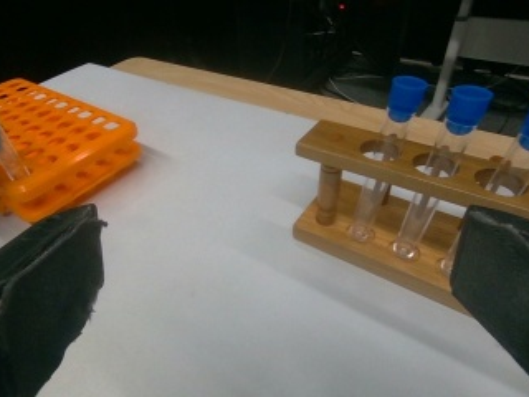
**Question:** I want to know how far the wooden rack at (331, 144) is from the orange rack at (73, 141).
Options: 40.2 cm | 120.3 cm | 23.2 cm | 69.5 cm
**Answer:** 23.2 cm

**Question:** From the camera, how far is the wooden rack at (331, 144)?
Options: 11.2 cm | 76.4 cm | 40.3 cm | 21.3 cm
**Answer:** 21.3 cm

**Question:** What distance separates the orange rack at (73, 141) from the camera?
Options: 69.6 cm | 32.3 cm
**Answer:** 32.3 cm

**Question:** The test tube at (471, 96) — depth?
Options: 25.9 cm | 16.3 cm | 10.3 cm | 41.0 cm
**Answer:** 16.3 cm

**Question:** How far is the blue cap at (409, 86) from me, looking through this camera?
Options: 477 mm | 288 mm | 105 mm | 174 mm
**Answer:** 174 mm

